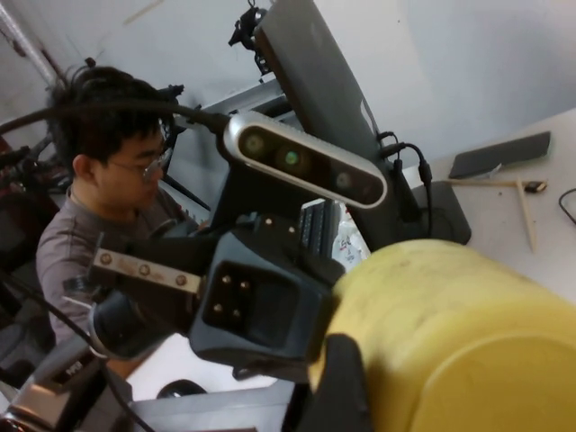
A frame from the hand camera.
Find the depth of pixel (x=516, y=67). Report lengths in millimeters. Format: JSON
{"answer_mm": 1191}
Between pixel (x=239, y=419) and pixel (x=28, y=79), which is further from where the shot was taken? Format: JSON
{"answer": "pixel (x=28, y=79)"}
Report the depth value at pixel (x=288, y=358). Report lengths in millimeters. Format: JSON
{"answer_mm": 165}
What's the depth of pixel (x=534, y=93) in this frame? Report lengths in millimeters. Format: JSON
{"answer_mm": 1209}
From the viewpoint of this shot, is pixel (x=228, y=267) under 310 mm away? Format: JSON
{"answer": true}
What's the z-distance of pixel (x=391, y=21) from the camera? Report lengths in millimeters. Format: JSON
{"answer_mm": 1221}
